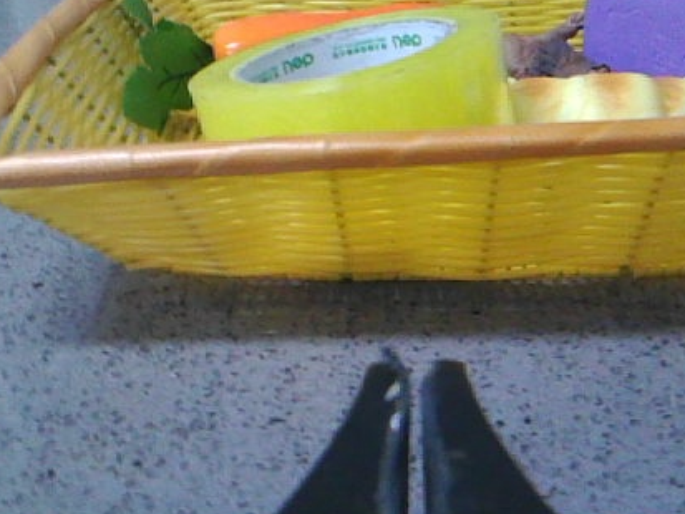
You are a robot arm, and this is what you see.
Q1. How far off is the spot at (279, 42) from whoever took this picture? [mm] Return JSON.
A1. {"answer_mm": 328}

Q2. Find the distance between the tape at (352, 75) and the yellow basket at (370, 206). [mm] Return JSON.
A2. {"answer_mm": 44}

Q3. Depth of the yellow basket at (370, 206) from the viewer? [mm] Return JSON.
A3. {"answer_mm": 231}

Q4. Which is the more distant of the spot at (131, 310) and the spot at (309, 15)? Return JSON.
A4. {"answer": "spot at (309, 15)"}

